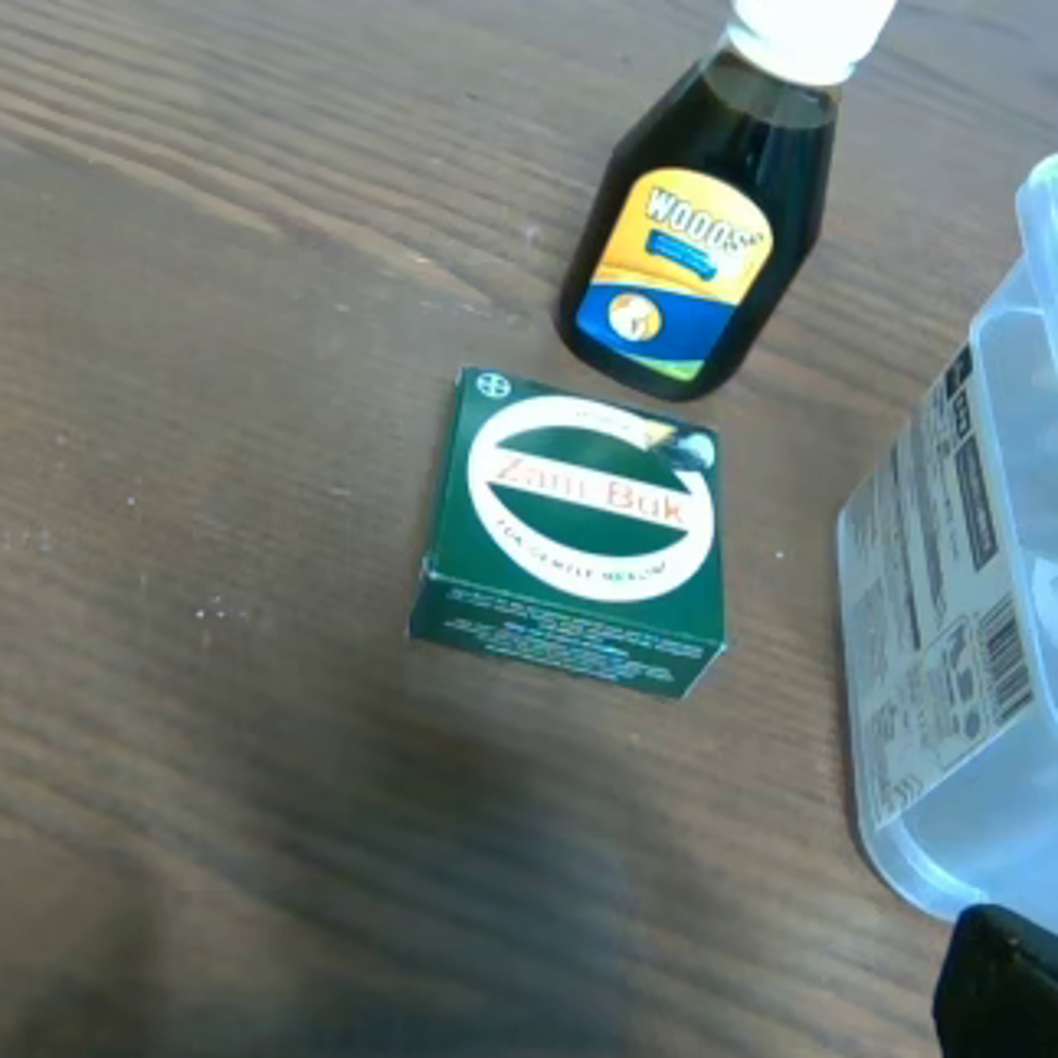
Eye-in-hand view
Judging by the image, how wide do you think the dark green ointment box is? 2.5 in
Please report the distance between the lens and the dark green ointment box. 8.8 in
